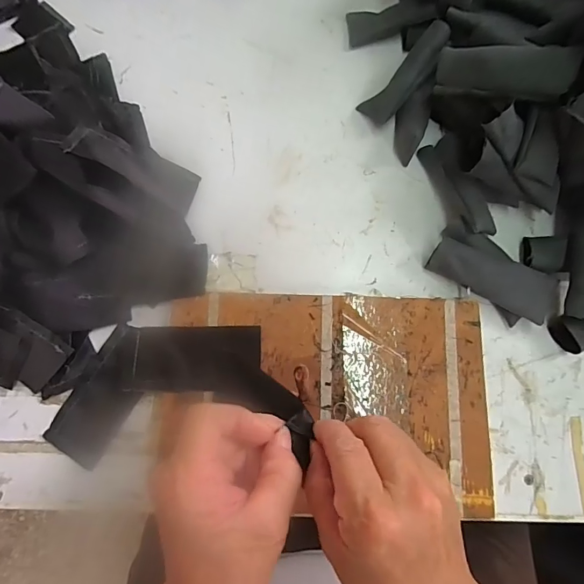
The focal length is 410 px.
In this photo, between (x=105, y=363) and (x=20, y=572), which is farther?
(x=20, y=572)

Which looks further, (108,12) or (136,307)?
(108,12)

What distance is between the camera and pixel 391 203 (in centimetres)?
40.4

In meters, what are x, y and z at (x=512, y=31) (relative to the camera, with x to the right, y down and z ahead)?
(0.195, -0.231, 0.365)

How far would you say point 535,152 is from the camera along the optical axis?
0.339m

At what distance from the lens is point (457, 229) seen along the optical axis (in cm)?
37.6

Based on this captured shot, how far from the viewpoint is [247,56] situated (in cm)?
45.1

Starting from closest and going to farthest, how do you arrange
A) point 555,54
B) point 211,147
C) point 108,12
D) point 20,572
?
point 555,54
point 211,147
point 108,12
point 20,572

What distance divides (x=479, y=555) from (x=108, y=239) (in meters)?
0.435

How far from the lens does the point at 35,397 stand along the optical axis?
0.358 m

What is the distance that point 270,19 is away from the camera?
0.464 m

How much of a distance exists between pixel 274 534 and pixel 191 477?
4.9 cm

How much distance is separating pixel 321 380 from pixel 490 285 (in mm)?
167

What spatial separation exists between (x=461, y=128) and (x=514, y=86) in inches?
2.15

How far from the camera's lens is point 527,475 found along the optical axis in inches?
13.45

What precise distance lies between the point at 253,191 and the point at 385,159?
0.450 ft

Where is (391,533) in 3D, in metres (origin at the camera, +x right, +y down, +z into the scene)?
(0.042, 0.101, 0.172)

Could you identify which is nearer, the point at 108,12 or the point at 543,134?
the point at 543,134

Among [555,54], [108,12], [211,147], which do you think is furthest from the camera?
[108,12]

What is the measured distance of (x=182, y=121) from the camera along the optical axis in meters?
0.425

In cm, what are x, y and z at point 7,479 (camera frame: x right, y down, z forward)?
(-23.7, 15.7, 34.4)

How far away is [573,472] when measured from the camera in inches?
13.43

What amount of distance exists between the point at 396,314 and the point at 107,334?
258 mm
